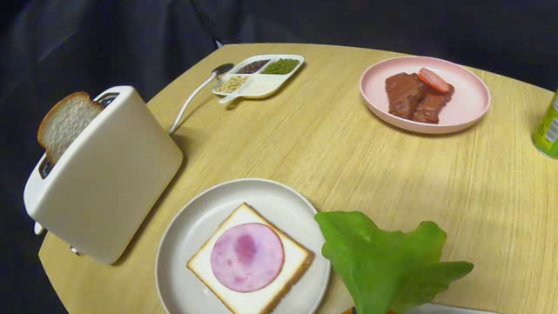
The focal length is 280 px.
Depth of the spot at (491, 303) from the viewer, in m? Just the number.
0.174

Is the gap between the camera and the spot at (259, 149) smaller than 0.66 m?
yes

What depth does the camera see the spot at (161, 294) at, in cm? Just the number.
26.3

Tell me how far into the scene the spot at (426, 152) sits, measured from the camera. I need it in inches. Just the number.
12.7

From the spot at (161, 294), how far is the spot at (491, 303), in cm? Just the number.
34.2

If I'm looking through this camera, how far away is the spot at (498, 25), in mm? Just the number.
381

